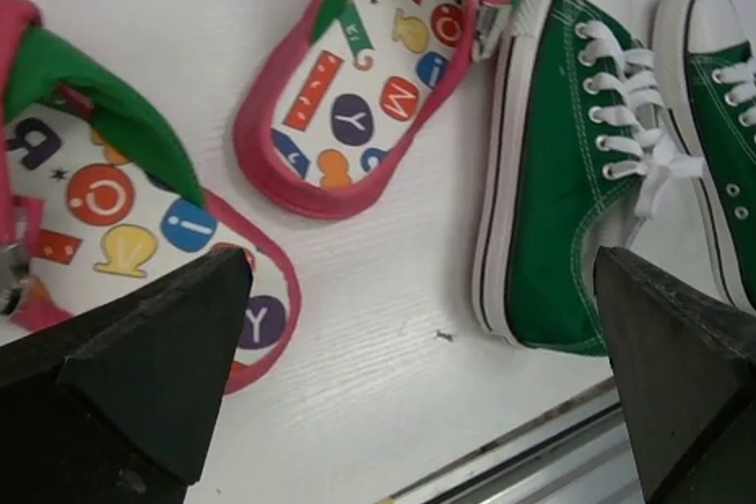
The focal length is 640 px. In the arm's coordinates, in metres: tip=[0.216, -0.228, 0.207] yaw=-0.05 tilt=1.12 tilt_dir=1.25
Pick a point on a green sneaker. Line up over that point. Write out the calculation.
Green sneaker: pixel (563, 197)
Going straight down, the gripper lands at: (261, 275)
Offset right in the picture ≈ 0.162 m
Offset up in the picture ≈ 0.044 m
Picture right, in the arm's axes = (cos(yaw), sin(yaw)) = (cos(-0.05), sin(-0.05)) = (0.999, -0.050)
Picture up, in the arm's axes = (-sin(yaw), cos(yaw)) = (0.050, 0.999)
Move = offset right × picture right + offset up × picture up = 0.162 × (0.999, -0.050) + 0.044 × (0.050, 0.999) = (0.164, 0.036) m
Target = tip + move = (0.216, -0.228) + (0.164, 0.036) = (0.380, -0.192) m
Length of the move = √(0.164² + 0.036²) = 0.168 m
Already lined up (within 0.02 m)? 0.168 ≥ 0.02, so no
